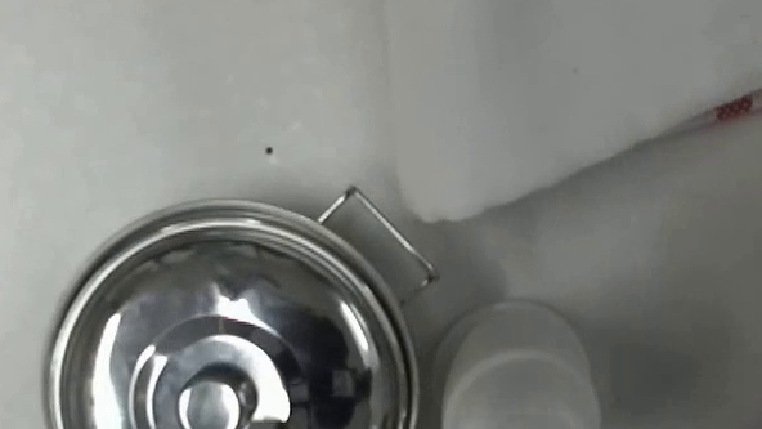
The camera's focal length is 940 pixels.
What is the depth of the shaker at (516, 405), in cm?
21.6
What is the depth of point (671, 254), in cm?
26.8
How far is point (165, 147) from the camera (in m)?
0.274
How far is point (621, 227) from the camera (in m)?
0.267
